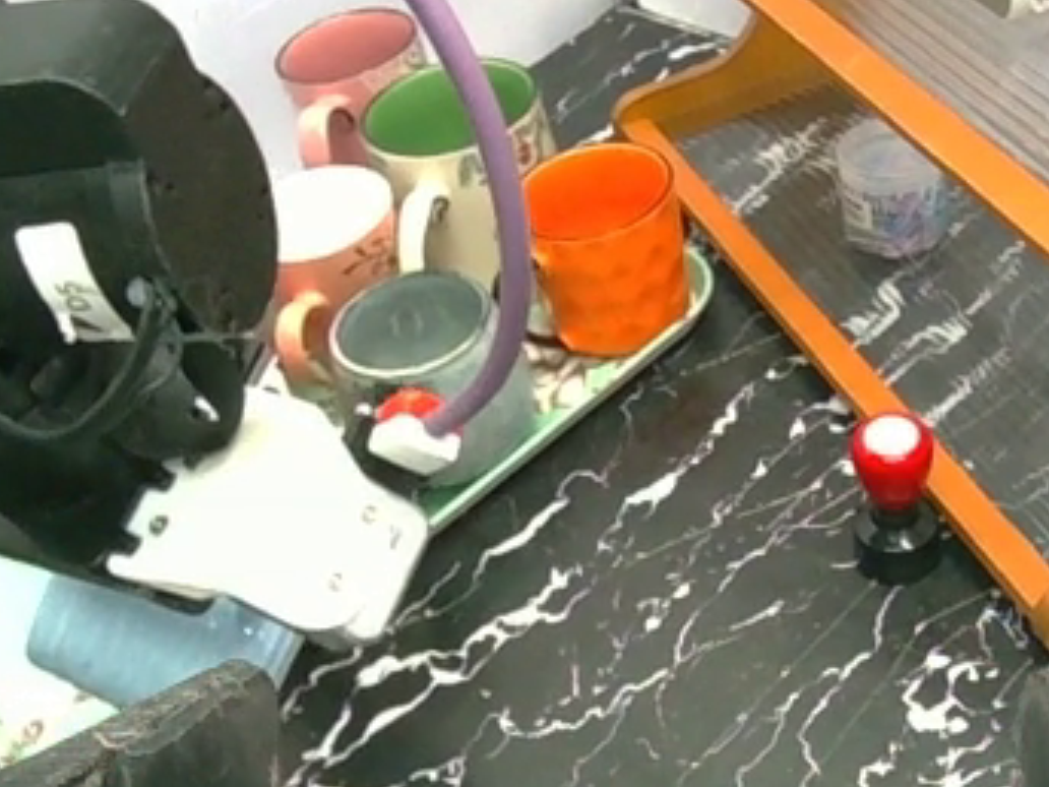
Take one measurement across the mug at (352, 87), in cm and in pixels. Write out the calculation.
Physical span ≈ 7.1 cm
Edge pixels: (298, 103), (418, 68)
Span in the image = √((418 - 298)² + (103 - 68)²) = 125 px
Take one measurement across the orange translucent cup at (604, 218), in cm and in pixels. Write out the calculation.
Physical span ≈ 11.5 cm
Edge pixels: (594, 144), (624, 356)
Span in the image = √((624 - 594)² + (356 - 144)²) = 214 px
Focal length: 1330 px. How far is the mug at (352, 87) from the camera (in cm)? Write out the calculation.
Distance from the camera = focal length × physical span / span in the image = 1330 × 7.1 / 125 = 75.5 cm
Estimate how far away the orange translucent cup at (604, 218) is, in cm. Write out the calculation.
Distance from the camera = focal length × physical span / span in the image = 1330 × 11.5 / 214 = 71.5 cm
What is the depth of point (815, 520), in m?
0.64
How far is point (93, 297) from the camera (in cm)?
27.5
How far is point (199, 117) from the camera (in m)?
0.27
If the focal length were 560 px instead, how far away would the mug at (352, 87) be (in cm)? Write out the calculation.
Distance from the camera = focal length × physical span / span in the image = 560 × 7.1 / 125 = 31.8 cm
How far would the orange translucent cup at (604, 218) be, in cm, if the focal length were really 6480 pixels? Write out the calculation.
Distance from the camera = focal length × physical span / span in the image = 6480 × 11.5 / 214 = 348.2 cm
